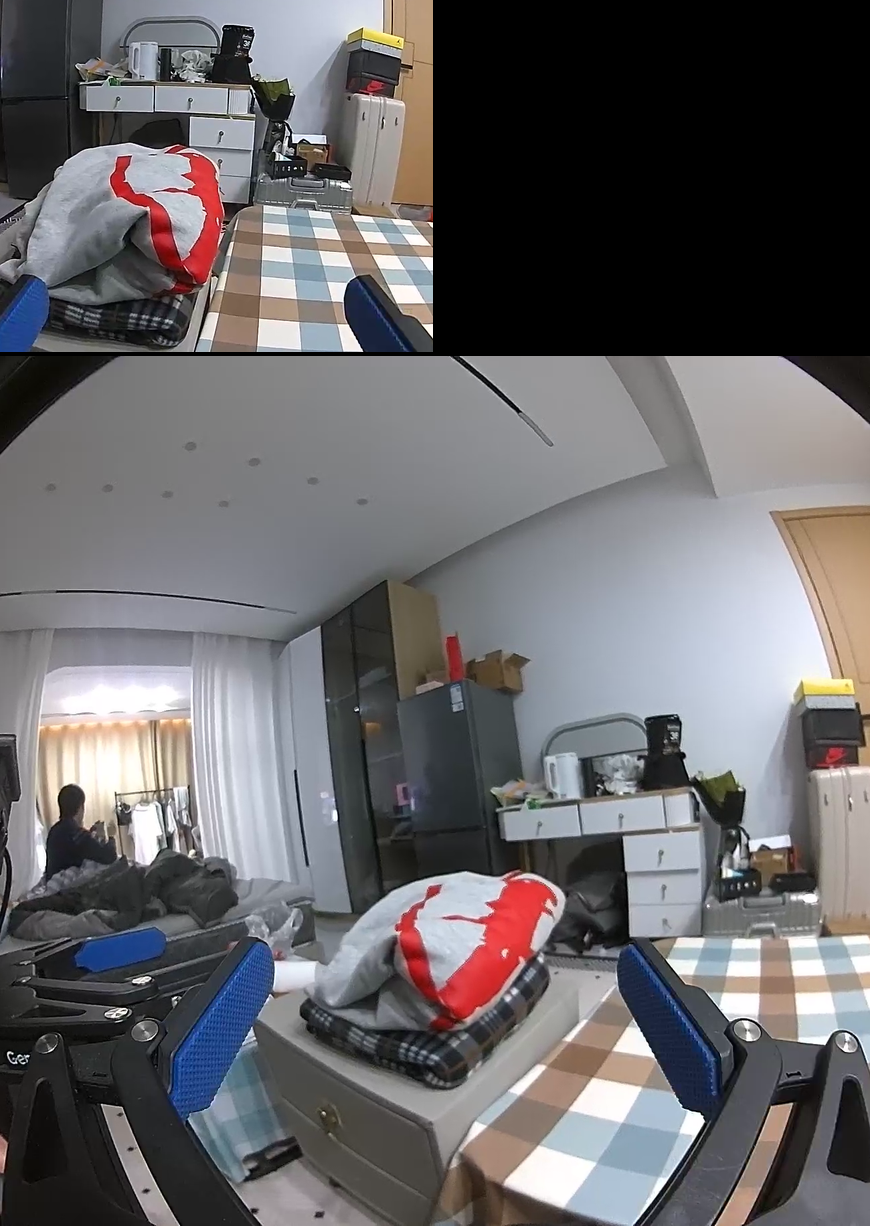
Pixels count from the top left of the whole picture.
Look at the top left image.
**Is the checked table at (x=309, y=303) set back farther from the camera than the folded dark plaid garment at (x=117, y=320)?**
yes

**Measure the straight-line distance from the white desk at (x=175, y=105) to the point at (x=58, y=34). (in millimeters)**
approx. 802 millimeters

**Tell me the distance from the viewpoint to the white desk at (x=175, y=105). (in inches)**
approx. 72 inches

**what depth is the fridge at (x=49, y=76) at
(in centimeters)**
approx. 179 centimeters

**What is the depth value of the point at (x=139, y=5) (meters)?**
approx. 2.13 meters

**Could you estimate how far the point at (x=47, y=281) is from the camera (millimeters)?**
approx. 326 millimeters

